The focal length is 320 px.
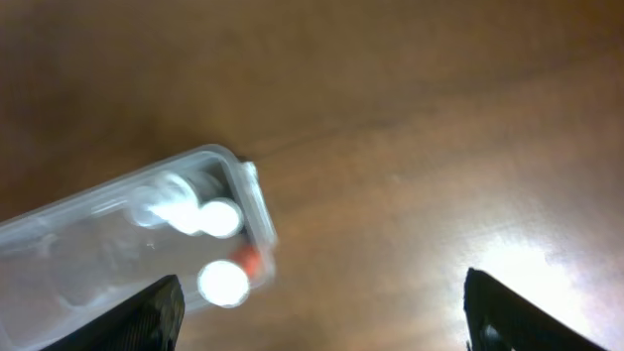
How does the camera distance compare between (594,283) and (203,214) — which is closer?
(203,214)

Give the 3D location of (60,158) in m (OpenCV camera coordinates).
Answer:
(-0.312, -0.022, 0.393)

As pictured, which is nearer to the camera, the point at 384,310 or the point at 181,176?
the point at 181,176

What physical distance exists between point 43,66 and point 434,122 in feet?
1.554

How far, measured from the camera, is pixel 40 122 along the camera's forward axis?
39.3cm

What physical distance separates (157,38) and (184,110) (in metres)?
0.092

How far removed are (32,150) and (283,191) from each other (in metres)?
0.319

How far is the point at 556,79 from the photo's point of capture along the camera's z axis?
1.152 ft

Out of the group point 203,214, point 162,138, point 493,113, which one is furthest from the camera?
point 162,138

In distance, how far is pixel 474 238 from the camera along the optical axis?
1.199 feet

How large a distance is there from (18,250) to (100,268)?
4.37 inches

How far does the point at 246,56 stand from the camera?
37.2 centimetres

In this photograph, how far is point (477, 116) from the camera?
35.9 cm

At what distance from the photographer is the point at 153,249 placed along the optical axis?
39.1 cm

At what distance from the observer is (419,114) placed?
1.190 feet

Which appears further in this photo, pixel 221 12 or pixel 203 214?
pixel 221 12

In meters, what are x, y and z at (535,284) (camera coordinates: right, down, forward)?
(0.253, 0.123, 0.363)

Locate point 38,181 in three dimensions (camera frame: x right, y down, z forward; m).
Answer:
(-0.342, 0.008, 0.397)

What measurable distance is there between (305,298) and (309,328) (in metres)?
0.037

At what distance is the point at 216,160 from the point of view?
314mm

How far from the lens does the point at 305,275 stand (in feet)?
1.247

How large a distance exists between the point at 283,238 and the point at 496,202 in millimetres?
246

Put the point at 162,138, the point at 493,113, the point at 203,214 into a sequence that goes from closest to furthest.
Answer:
1. the point at 203,214
2. the point at 493,113
3. the point at 162,138
